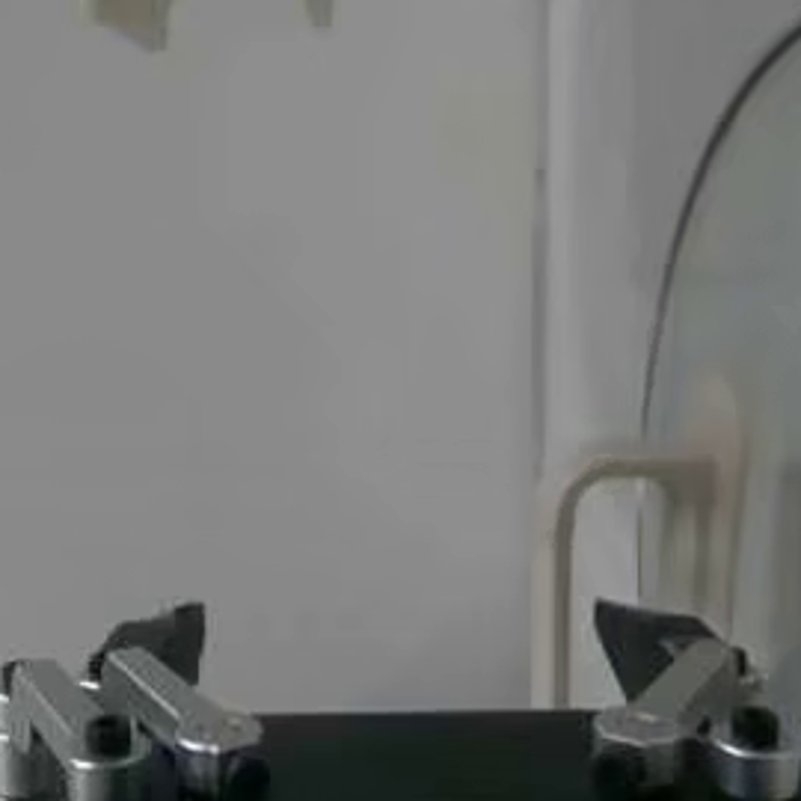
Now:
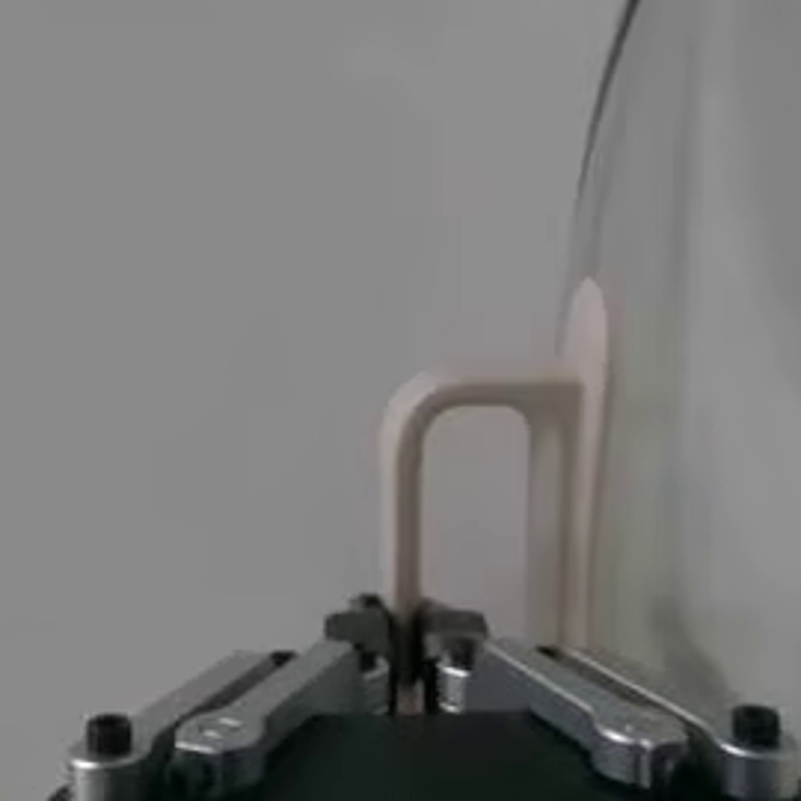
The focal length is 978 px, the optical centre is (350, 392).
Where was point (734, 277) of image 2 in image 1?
[568, 395]
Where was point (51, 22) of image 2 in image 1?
out of view
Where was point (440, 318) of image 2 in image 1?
[318, 426]
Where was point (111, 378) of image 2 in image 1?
[15, 479]
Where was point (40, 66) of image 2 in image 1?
out of view
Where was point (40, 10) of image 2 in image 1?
out of view
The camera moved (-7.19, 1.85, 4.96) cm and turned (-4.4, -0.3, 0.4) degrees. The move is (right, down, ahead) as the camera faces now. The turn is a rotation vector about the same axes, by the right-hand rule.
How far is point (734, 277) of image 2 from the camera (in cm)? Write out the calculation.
Match in image 1: (568, 395)
Lens distortion: small
With the camera's turn undone = (568, 395) rotated by (4.4, 0.3, -0.4) degrees = (574, 318)
Shift in x = 574 - 734 = -160 px
Pixels from centre = 574 - 350 = 224 px
Depth = (focal length · move right - pixels from centre · move ahead) / shift = (978 · (-7.19) - 224 · 4.96) / (-160) = (-7031.82 - 1111.04) / (-160) = -8142.86 / (-160) = 50.9 cm
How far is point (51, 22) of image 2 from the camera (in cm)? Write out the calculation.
Match in image 1: out of view, so can't triangulate
Depth ≈ 56.1 cm
